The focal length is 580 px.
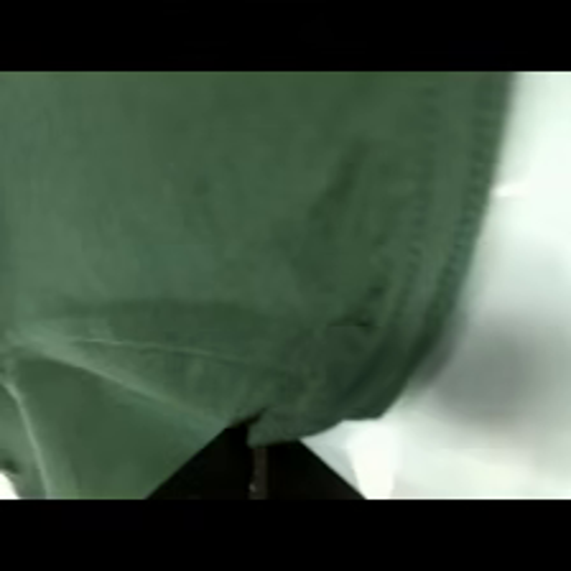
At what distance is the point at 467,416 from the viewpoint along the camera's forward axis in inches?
5.69

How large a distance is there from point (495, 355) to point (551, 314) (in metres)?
0.02

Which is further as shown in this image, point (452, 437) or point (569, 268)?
point (452, 437)

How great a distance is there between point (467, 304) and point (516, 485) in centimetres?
5.5

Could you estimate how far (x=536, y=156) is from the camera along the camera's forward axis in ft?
0.33

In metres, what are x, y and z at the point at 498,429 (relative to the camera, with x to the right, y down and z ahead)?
(0.061, 0.027, 0.142)

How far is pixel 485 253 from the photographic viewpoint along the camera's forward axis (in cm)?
11.7

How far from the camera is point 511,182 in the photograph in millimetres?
107

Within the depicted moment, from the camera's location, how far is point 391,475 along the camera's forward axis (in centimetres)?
17.3

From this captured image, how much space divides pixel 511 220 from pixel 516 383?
0.04 m

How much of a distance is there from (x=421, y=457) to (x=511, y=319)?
0.180ft

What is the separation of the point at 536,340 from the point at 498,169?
38mm

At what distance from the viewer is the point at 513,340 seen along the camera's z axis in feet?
0.41

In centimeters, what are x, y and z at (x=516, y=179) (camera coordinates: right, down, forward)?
(4.8, -2.5, 10.6)

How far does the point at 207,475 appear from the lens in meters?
0.14

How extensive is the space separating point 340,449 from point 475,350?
61mm

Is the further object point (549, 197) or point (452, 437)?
point (452, 437)

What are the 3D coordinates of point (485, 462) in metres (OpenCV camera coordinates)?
(0.061, 0.037, 0.150)

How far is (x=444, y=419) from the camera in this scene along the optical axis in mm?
149

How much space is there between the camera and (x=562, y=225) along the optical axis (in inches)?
4.17

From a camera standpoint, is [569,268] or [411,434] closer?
[569,268]
